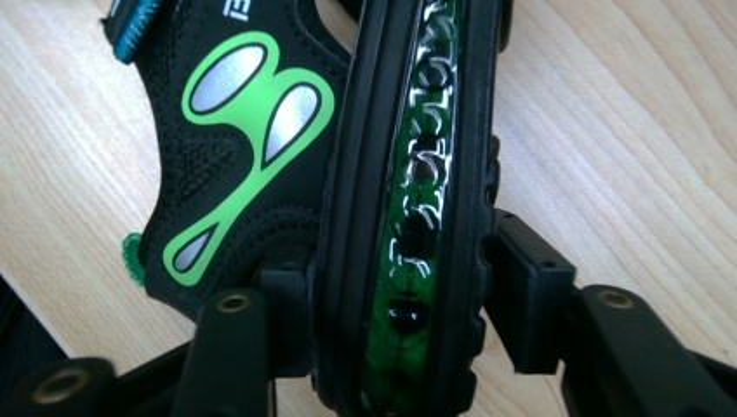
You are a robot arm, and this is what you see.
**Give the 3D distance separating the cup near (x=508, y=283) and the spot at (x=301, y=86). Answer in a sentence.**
I'd need a view that shows the cup, and this one doesn't.

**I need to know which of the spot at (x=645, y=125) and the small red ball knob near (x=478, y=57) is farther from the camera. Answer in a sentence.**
This image doesn't seem to have a small red ball knob in it.

**What's the range from the camera to the spot at (x=584, y=327)? Answer in a sentence.**
It's roughly 0.062 metres from the lens.

**I'd like to know the distance between the spot at (x=447, y=395) and the spot at (x=42, y=313). Answer in a sentence.**
It comes to 0.143 metres.

**Do you have the sole in sight? Return a boolean.**
True

